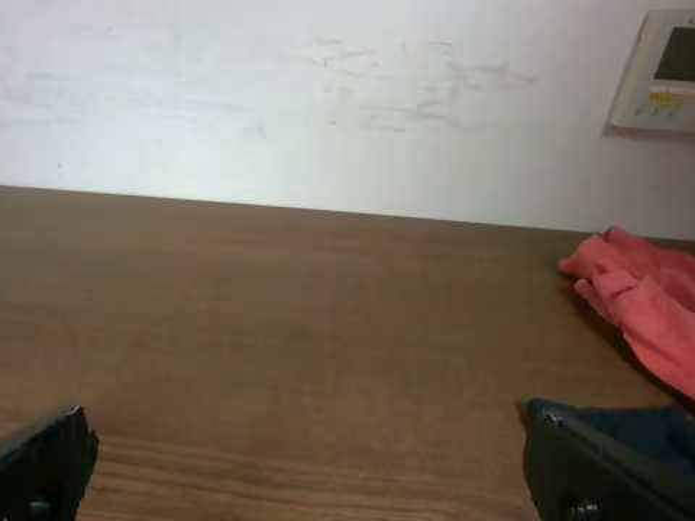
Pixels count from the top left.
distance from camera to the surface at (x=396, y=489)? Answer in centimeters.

28.0 centimeters

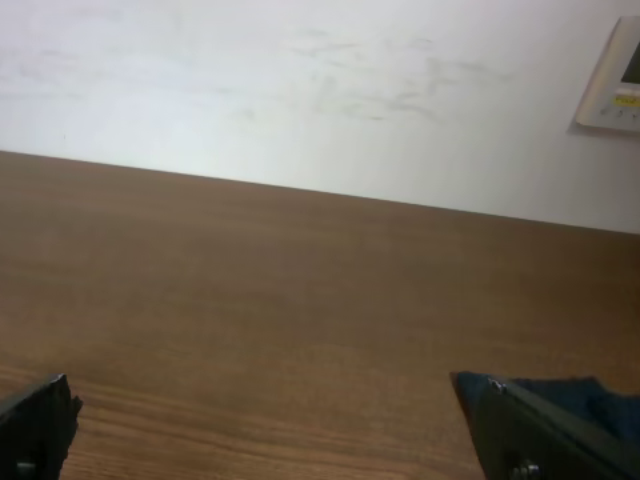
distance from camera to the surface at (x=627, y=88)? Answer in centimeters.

56.2 centimeters

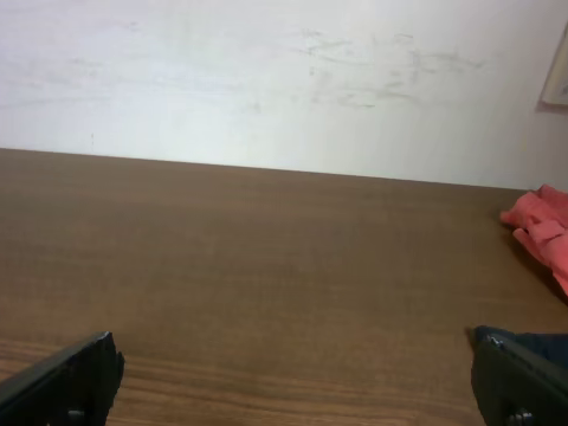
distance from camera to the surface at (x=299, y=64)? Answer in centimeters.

55.3 centimeters

